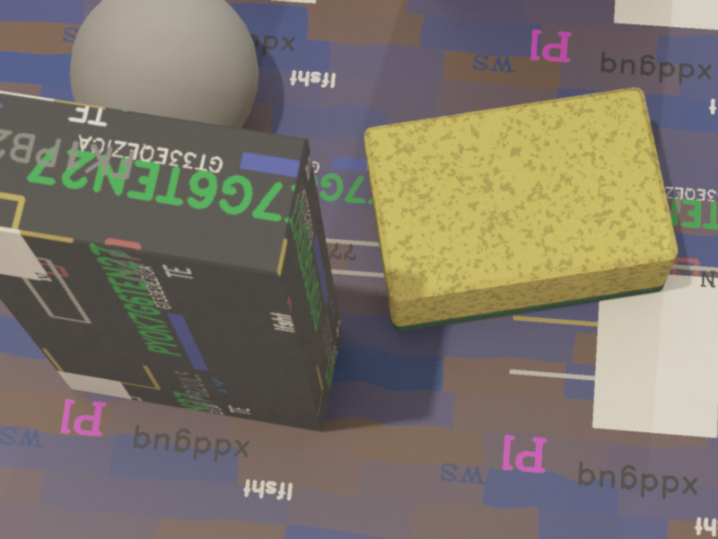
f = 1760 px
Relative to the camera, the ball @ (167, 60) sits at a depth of 59.5 cm.
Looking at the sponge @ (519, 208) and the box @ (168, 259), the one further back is the sponge.
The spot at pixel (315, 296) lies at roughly 53.4 cm from the camera.
